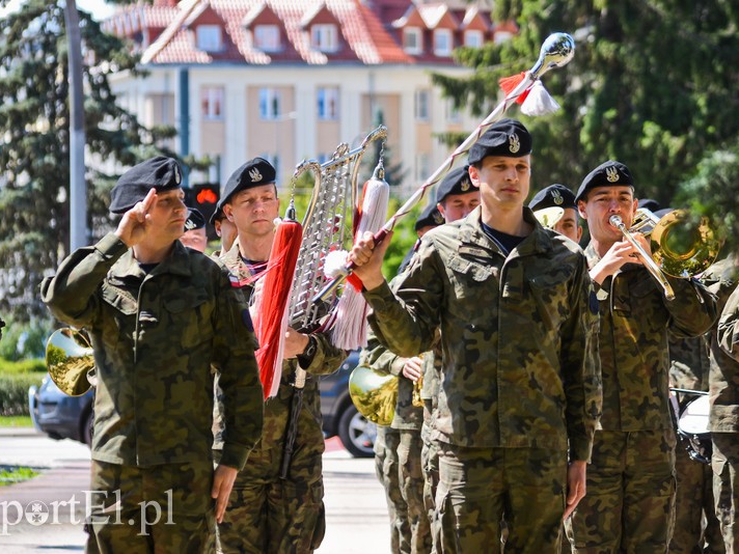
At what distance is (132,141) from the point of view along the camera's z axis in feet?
199

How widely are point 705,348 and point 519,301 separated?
21.7ft

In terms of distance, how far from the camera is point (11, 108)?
60142mm

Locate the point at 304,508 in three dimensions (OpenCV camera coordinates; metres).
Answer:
(-0.33, 1.18, 13.60)

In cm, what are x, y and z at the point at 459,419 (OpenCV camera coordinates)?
(38, 60, 1127)

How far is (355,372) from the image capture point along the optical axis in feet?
56.8

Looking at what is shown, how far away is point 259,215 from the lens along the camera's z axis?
1421 centimetres

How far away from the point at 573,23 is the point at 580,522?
45.0 m

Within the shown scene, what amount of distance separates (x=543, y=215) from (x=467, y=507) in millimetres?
4318

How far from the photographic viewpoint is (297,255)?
13.3 meters

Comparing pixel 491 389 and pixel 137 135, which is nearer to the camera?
pixel 491 389

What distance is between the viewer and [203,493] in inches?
421

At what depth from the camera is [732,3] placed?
55.6 m

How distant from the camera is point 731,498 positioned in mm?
15978

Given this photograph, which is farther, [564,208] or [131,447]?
[564,208]

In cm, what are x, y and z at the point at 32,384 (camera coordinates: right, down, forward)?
(-619, 197, 4909)

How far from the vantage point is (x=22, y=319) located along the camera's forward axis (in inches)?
2426

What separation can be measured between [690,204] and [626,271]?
24.6 ft

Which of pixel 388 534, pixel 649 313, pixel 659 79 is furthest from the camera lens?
pixel 659 79

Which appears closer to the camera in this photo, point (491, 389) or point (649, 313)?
point (491, 389)

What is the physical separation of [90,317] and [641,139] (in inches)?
1743

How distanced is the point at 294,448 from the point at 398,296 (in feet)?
7.83

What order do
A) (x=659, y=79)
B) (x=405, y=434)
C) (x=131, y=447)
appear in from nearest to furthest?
1. (x=131, y=447)
2. (x=405, y=434)
3. (x=659, y=79)
